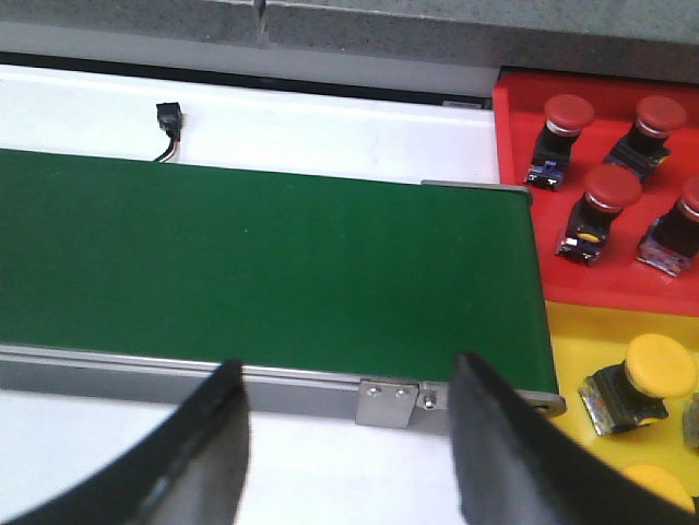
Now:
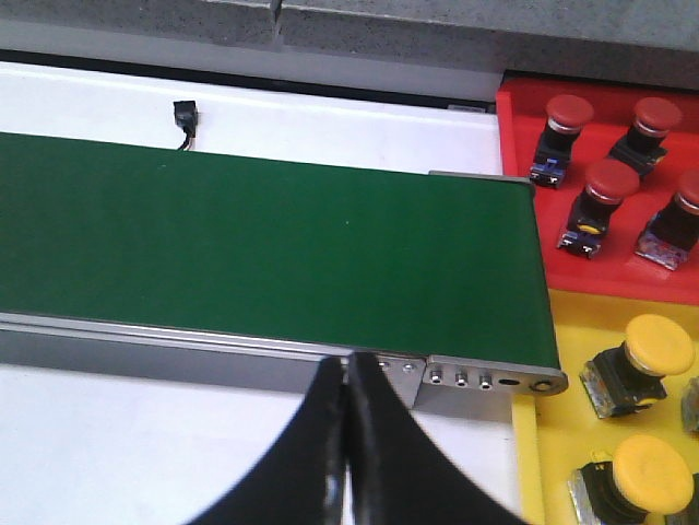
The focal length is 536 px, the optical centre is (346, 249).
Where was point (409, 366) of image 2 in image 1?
[401, 392]
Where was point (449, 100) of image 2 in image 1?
[444, 96]
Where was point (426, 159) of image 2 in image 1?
[420, 160]
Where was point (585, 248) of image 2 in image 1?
[585, 255]
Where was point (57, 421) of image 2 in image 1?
[41, 450]
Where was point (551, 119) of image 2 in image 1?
[549, 121]
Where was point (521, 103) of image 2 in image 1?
[518, 100]
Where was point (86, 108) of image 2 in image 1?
[66, 112]
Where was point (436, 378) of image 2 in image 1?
[429, 404]
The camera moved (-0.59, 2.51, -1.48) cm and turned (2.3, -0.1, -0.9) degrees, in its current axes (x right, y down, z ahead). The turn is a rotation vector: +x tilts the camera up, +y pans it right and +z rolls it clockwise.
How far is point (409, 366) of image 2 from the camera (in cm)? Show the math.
Match in image 1: (401, 392)
Lens distortion: small
Without the rotation = (401, 392) rotated by (-2.3, 0.1, 0.9) degrees = (400, 416)
Parallax in y = 416 - 366 = 50 px
Pixels from centre = 416 - 249 = 167 px
Depth = (focal length * move down - pixels from centre * move ahead) / parallax = (536 * 2.51 - 167 * (-1.48)) / 50 = (1345.36 - (-247.16)) / 50 = 1592.52 / 50 = 31.9 cm
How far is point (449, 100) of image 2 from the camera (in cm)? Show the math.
Match in image 1: (444, 96)
Lens distortion: small
Without the rotation = (444, 96) rotated by (-2.3, 0.1, 0.9) degrees = (446, 121)
Parallax in y = 121 - 100 = 21 px
Pixels from centre = 121 - 249 = -128 px
Depth = (focal length * move down - pixels from centre * move ahead) / parallax = (536 * 2.51 - (-128) * (-1.48)) / 21 = (1345.36 - 189.44) / 21 = 1155.92 / 21 = 55.0 cm
